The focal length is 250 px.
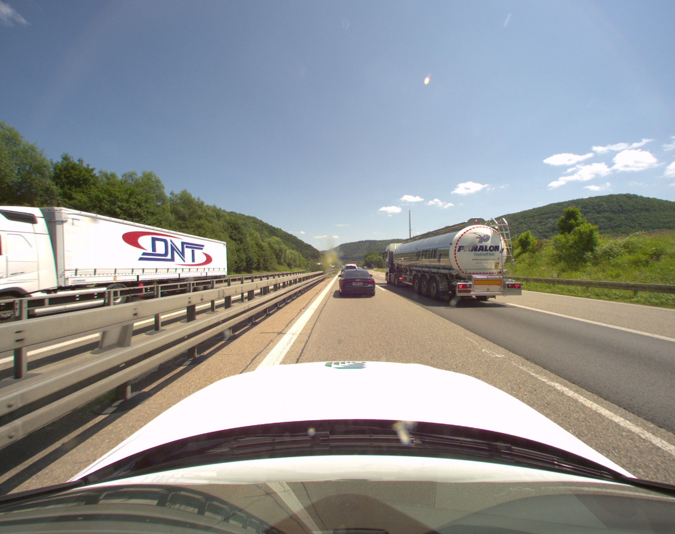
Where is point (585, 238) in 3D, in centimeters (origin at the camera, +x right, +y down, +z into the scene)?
(1720, -185, 1783)

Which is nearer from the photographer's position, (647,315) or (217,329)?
(217,329)

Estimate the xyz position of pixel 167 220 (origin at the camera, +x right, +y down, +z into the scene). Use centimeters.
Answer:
(-2692, -686, 3880)

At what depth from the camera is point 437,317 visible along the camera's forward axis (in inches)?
291

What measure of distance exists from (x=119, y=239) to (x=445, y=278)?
1510 cm

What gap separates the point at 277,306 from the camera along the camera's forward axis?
956cm

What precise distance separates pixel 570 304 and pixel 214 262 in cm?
2248

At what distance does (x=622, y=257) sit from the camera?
48.0ft

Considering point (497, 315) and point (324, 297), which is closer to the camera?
point (497, 315)

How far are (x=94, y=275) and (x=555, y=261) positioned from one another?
26.7 m

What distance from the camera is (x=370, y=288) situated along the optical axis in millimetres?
12275

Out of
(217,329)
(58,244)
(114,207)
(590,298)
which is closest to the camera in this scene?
(217,329)

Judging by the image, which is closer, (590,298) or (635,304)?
(635,304)

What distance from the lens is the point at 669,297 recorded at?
366 inches

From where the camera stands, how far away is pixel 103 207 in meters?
26.4

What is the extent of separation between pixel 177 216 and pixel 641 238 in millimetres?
58434

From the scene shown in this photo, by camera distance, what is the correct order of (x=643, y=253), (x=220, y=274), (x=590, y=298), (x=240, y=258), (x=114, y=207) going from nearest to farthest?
(x=590, y=298), (x=643, y=253), (x=220, y=274), (x=114, y=207), (x=240, y=258)

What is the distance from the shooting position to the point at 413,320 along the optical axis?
7.05 metres

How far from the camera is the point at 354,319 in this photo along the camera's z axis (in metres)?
7.18

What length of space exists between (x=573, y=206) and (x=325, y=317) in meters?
36.5

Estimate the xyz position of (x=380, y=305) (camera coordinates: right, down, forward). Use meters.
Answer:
(1.49, 1.54, 9.80)

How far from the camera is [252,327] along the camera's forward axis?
255 inches

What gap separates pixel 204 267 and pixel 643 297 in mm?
24446
